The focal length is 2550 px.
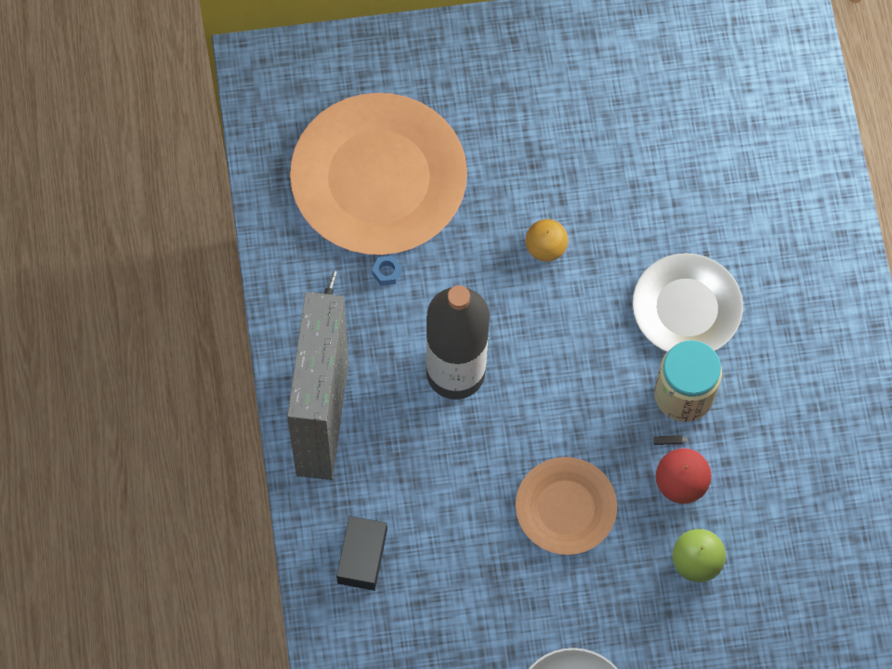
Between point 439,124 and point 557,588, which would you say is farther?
point 439,124

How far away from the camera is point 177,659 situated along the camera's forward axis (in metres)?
4.512

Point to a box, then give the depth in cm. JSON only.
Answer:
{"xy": [319, 386], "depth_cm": 347.6}

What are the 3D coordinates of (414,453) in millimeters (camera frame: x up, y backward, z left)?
(-175, -3732, 46)

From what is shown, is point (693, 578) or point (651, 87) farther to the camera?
point (651, 87)

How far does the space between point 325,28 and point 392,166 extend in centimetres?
26.0

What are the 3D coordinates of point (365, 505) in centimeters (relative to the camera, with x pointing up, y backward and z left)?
(-24.9, -370.3, 11.7)

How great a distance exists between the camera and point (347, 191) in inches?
152.43

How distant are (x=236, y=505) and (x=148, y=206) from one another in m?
0.616

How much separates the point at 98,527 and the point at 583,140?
1259 millimetres

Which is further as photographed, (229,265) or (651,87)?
(229,265)

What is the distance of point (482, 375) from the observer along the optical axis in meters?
3.734

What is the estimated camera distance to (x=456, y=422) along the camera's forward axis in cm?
374.9

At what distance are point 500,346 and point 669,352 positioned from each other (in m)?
0.273

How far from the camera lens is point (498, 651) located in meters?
3.630

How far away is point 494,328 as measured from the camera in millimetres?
3802

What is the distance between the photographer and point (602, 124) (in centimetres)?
392.0

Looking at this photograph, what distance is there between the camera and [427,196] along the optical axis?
3869mm
